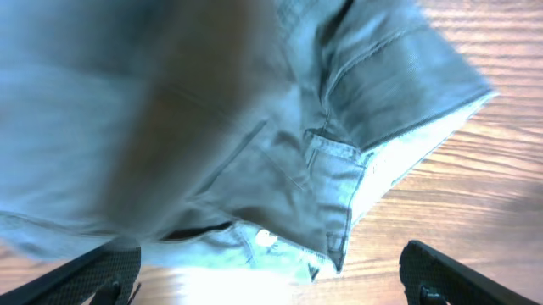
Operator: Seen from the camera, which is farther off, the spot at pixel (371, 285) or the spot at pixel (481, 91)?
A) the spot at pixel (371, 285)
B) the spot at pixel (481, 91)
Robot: A
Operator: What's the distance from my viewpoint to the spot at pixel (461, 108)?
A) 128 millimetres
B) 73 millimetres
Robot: A
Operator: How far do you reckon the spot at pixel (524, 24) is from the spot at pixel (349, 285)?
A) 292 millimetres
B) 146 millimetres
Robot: A
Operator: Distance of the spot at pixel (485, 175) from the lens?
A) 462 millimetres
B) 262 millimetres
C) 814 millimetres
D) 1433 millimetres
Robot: B
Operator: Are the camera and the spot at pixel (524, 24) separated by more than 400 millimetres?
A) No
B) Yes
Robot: A
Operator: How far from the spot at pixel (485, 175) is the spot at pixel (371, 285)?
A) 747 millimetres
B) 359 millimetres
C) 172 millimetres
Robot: C
